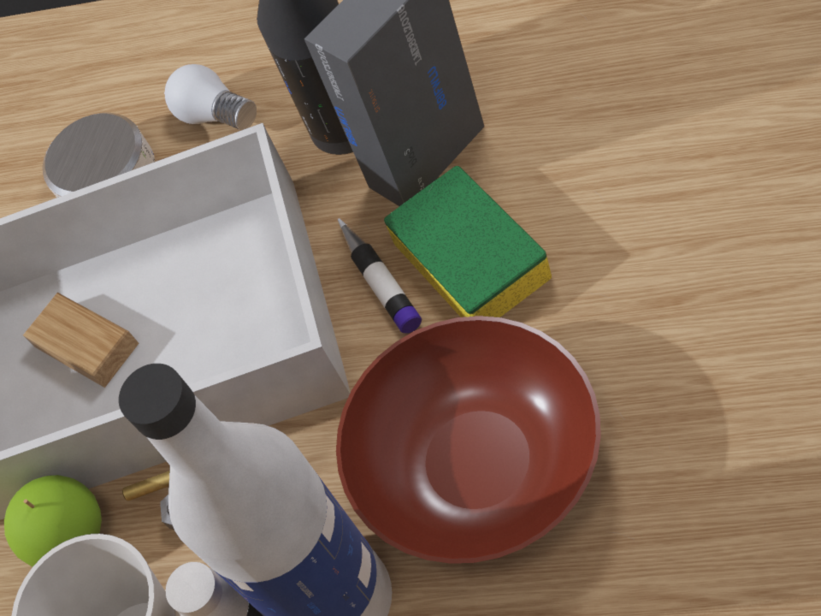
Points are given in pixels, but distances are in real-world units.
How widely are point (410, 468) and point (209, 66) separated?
0.42 metres

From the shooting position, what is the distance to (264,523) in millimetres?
632

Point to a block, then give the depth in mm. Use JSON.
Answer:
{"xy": [81, 339], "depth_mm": 933}

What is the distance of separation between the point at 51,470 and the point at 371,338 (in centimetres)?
23.8

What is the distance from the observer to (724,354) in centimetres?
84.0

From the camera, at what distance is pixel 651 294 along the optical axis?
874 mm

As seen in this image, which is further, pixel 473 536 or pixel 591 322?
pixel 591 322

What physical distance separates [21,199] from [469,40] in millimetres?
391

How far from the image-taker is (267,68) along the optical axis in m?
1.06

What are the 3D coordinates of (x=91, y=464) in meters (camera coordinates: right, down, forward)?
(-0.219, 0.107, 0.871)

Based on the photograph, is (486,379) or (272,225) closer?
(486,379)

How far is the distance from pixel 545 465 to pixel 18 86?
0.60 metres

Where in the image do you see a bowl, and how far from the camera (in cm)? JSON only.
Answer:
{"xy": [468, 440], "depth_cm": 84.6}

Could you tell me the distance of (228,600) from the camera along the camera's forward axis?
74.6 cm

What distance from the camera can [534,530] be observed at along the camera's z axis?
782 millimetres

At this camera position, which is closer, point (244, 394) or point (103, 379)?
point (244, 394)

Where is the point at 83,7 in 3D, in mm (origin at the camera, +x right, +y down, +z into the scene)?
(-297, -273, 1151)

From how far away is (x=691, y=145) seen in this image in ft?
3.04

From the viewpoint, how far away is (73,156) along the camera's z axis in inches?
39.88
